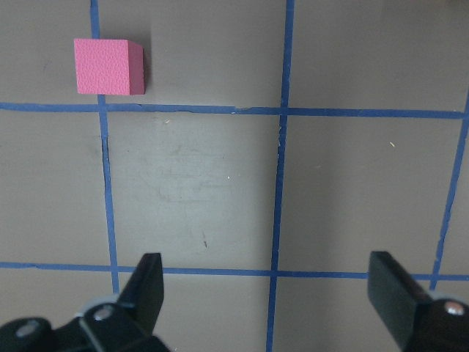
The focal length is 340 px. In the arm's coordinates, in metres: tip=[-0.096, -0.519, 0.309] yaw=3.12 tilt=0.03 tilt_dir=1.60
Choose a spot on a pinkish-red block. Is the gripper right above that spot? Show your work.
Pinkish-red block: pixel (108, 64)
Going straight down, the gripper lands at: (253, 148)
Offset right in the picture ≈ -0.161 m
Offset up in the picture ≈ 0.109 m
Picture right, in the arm's axes = (cos(yaw), sin(yaw)) = (cos(3.12), sin(3.12)) = (-1.000, 0.022)
Picture up, in the arm's axes = (-sin(yaw), cos(yaw)) = (-0.022, -1.000)
Move = offset right × picture right + offset up × picture up = -0.161 × (-1.000, 0.022) + 0.109 × (-0.022, -1.000) = (0.159, -0.113) m
Target = tip + move = (-0.096, -0.519) + (0.159, -0.113) = (0.063, -0.632) m
Distance to move = √(0.159² + (-0.113)²) = 0.195 m
Lined up (within 0.02 m)? 0.195 ≥ 0.02, so no
